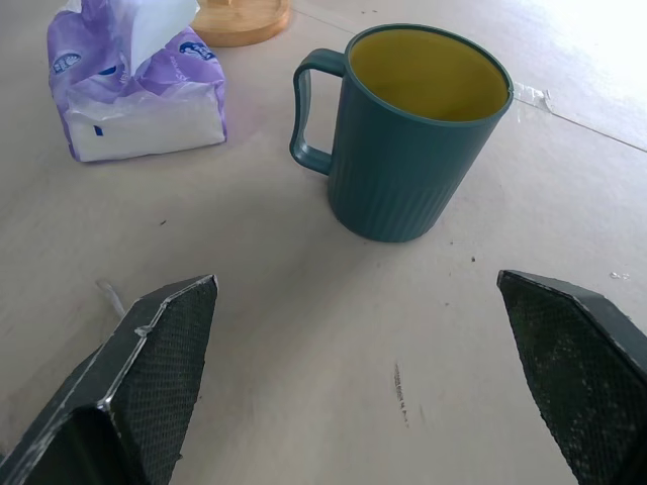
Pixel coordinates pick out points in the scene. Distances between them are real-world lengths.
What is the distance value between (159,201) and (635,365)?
0.226 metres

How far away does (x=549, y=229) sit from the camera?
0.248m

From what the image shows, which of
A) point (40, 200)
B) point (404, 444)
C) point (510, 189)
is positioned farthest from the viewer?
point (510, 189)

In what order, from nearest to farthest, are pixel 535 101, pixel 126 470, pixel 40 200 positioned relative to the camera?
1. pixel 126 470
2. pixel 40 200
3. pixel 535 101

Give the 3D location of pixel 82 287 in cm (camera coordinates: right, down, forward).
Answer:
(-11.9, 2.2, 19.7)

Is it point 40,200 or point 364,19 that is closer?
point 40,200

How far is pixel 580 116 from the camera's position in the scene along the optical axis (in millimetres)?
328

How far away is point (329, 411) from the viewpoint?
0.173 meters

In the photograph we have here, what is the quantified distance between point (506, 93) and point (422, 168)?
5.3 centimetres

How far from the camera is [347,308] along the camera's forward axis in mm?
204

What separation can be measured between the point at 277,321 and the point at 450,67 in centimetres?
16.3

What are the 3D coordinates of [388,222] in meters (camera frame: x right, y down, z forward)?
(0.038, -0.012, 0.215)

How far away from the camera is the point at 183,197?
9.20 inches

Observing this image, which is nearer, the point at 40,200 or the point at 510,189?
the point at 40,200

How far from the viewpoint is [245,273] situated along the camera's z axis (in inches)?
8.26

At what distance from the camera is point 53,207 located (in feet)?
0.724

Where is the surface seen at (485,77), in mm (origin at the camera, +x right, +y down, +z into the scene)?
(85, -85, 199)

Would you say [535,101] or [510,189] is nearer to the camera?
[510,189]

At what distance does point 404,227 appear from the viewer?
21.9 cm

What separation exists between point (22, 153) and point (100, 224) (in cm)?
7.9

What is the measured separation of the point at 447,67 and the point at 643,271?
0.170 meters

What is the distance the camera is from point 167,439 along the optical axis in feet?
0.234

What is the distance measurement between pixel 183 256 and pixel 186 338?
138 millimetres
